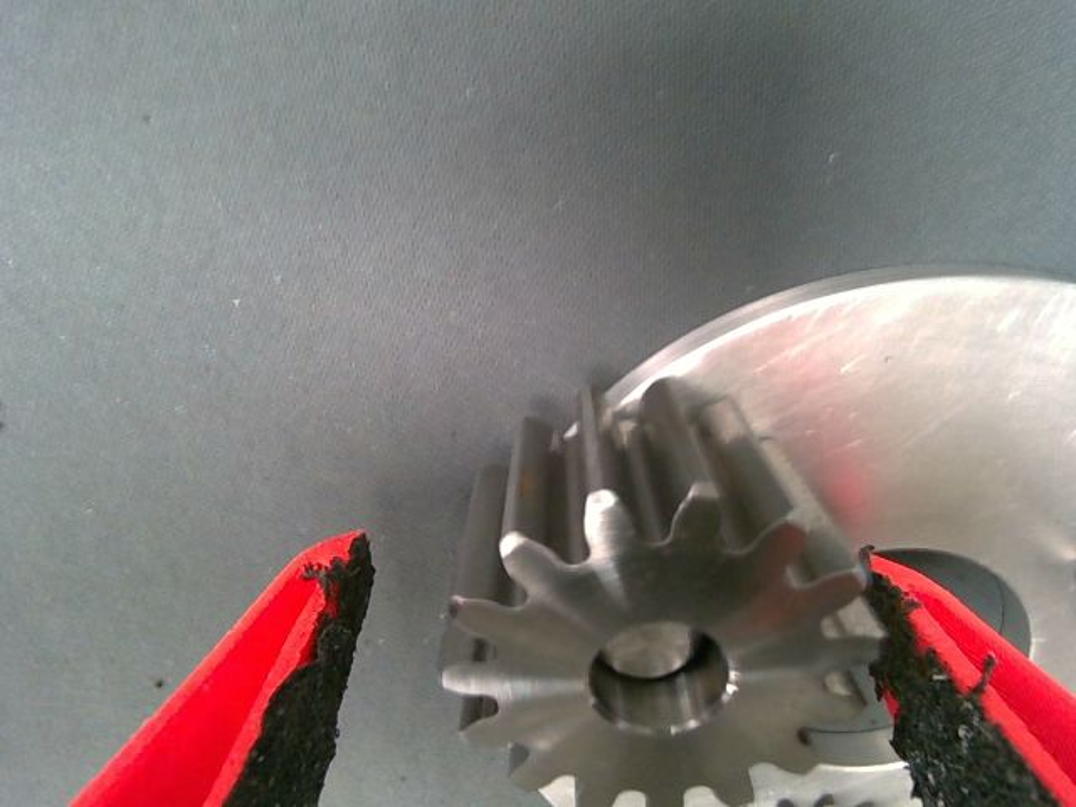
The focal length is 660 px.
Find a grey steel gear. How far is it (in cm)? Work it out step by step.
Location: (666, 634)
Edges: (451, 609), (865, 581)
Span in pixels = sqrt((865 - 451)^2 + (609 - 581)^2) = 415 px
Real span: about 4.5 cm
Depth = focal length * real span / span in pixels = 660 * 4.5 / 415 = 7.2 cm
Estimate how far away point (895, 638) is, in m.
0.08
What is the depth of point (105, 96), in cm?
8.6
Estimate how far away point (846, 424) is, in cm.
9.6
